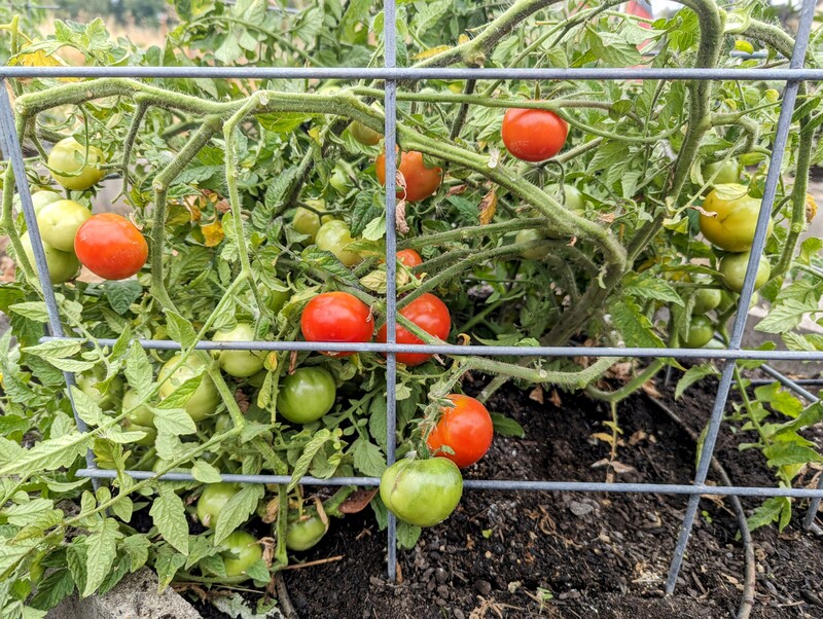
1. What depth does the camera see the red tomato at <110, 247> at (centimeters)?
57.2
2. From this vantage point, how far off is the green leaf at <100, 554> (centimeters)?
56.1
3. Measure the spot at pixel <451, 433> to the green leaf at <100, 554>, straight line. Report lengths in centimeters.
29.0
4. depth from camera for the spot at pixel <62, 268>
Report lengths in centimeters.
64.3
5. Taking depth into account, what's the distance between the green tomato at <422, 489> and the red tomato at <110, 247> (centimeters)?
31.1
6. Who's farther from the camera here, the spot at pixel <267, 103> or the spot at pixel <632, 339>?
spot at pixel <632, 339>
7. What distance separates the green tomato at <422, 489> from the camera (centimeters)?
56.7
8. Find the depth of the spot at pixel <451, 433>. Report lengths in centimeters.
60.6
